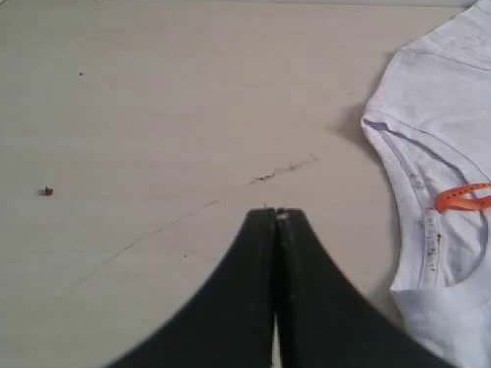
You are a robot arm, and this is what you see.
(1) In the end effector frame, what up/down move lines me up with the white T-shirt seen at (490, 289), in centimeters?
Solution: 13.7 cm down
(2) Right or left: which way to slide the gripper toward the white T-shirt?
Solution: right
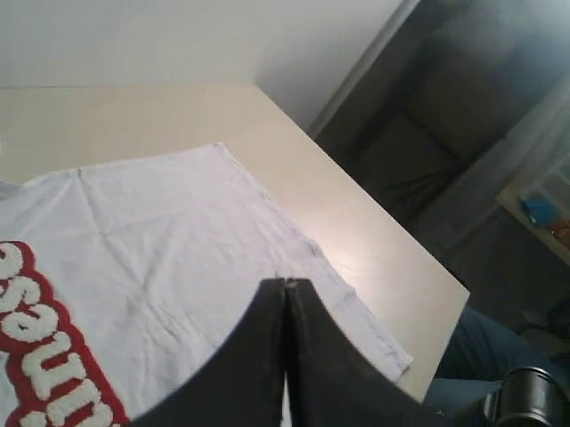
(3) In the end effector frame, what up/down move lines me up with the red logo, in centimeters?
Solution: 22.4 cm down
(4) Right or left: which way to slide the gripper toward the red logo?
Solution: left
